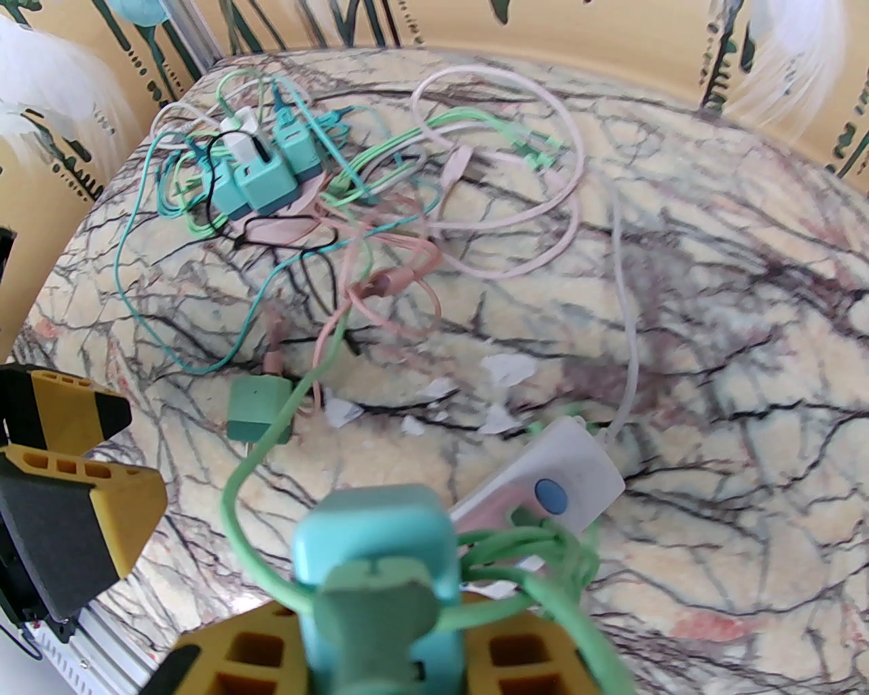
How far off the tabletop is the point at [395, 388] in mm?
0
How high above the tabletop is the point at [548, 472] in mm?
77
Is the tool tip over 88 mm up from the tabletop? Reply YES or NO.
YES
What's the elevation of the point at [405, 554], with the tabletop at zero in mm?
218
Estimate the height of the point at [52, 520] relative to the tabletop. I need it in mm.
204
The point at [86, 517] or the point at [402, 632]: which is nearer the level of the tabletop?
point at [86, 517]
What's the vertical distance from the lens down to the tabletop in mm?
289
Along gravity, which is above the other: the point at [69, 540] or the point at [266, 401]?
point at [69, 540]
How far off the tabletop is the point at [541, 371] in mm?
0
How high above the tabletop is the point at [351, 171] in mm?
18
